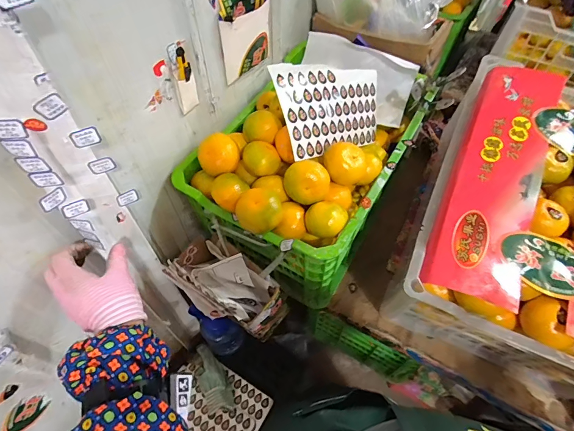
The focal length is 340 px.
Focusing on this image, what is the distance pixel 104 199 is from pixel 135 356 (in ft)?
0.708

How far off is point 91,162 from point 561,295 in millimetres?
624

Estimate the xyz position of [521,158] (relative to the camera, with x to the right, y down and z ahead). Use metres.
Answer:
(0.372, -0.091, 0.553)

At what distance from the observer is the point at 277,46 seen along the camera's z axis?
70.0 centimetres

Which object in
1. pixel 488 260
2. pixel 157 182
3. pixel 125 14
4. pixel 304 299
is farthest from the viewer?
pixel 304 299

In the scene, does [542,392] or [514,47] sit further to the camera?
[514,47]

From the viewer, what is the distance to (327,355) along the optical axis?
4.266ft

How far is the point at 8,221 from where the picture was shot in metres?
0.376

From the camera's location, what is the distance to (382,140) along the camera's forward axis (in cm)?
70.8

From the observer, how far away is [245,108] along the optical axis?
27.42 inches

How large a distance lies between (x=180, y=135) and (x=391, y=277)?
49.3cm

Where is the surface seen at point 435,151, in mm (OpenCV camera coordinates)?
(352, -151, 822)

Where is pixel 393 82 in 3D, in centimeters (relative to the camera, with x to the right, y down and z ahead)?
(20.4, -25.8, 66.9)

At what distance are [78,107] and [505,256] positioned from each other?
1.924 ft

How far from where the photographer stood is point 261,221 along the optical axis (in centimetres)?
50.7

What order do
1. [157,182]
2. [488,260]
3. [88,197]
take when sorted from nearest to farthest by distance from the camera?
[88,197] < [488,260] < [157,182]

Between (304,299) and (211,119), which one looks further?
(304,299)

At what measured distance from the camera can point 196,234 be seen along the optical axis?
754 mm

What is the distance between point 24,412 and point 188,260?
0.327 m

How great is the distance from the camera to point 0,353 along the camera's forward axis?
1.391ft

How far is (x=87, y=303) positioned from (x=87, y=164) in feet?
0.526

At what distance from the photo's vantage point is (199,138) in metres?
0.617

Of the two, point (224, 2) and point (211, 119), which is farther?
point (211, 119)
